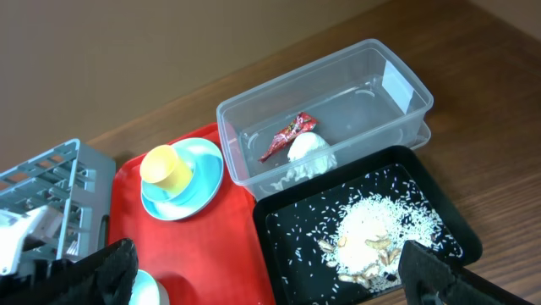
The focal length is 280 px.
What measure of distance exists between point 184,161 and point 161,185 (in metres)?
0.07

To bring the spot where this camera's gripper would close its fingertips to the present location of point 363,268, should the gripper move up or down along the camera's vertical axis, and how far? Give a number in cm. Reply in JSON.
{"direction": "down", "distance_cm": 12.9}

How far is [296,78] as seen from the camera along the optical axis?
0.50 metres

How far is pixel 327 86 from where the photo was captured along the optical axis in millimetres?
536

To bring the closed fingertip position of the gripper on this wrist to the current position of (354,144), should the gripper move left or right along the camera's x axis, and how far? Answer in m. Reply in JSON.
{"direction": "right", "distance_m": 0.126}

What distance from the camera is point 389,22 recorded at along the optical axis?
642 millimetres

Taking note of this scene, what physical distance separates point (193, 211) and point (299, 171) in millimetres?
213

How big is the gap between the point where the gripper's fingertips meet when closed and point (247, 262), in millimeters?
372

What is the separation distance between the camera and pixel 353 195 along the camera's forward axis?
0.44 metres

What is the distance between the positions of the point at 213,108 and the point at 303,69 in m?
0.26

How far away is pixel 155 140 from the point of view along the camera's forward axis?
2.157 feet

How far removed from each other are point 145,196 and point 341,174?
0.36 m

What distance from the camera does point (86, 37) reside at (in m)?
0.56

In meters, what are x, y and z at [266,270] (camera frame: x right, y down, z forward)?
(-0.002, 0.169, 0.390)

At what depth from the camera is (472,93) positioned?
18.97 inches

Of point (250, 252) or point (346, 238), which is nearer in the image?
point (346, 238)

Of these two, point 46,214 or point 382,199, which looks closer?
point 46,214

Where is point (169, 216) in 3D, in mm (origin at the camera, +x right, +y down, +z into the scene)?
(-185, 122, 515)

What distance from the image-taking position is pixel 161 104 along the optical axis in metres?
0.73

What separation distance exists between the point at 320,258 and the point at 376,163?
175mm

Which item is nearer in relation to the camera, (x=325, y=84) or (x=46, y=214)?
(x=46, y=214)

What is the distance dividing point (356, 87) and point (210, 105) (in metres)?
0.34

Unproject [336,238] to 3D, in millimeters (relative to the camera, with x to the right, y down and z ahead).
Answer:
(103, 131, 416)

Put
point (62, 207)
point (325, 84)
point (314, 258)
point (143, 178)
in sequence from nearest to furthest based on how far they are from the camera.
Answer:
point (314, 258)
point (143, 178)
point (325, 84)
point (62, 207)

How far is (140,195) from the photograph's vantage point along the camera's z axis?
57.7cm

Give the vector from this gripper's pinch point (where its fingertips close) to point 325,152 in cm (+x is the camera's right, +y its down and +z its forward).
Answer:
(8.2, -3.3, 30.0)

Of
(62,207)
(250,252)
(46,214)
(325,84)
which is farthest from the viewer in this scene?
(62,207)
